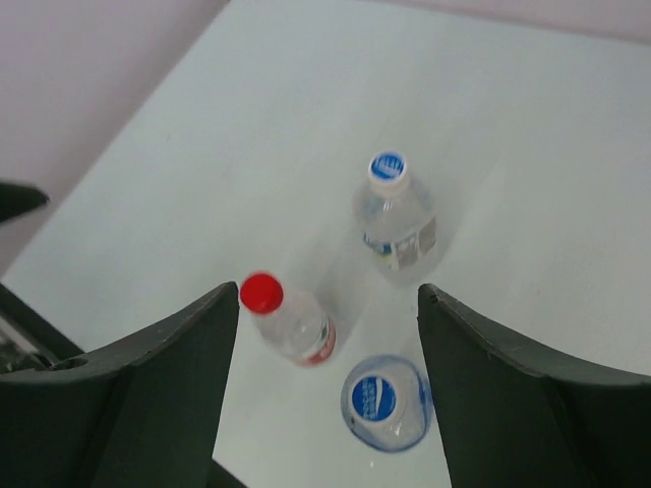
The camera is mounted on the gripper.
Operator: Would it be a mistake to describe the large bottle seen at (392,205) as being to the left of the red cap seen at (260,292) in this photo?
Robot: yes
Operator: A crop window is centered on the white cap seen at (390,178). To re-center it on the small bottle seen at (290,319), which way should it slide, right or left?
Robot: left
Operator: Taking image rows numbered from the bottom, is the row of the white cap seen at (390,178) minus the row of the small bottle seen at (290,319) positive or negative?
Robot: positive
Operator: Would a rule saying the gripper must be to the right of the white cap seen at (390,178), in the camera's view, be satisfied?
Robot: no
